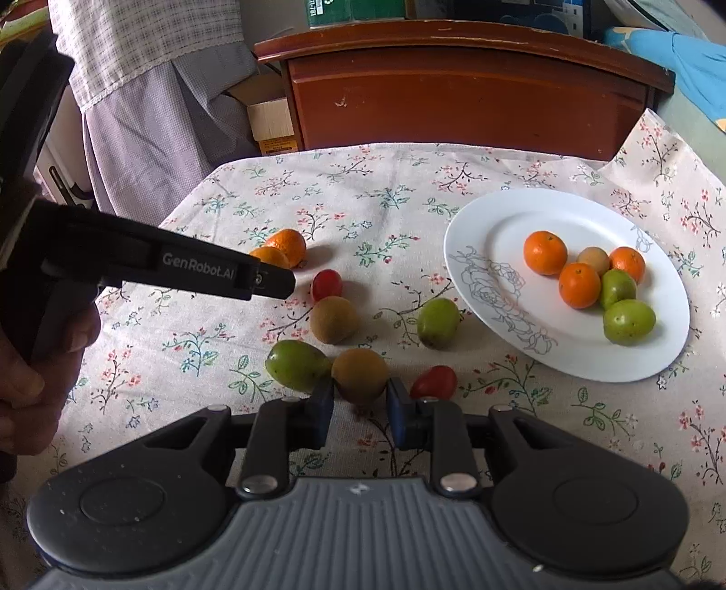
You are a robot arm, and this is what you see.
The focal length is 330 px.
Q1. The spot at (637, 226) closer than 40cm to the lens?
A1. Yep

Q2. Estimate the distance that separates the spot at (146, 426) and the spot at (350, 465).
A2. approx 13.3cm

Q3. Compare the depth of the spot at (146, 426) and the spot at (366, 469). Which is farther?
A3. That's the spot at (146, 426).

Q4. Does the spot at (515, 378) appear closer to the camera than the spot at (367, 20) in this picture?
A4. Yep

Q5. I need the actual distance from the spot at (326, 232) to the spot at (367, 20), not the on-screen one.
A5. I'd say 24.4cm.

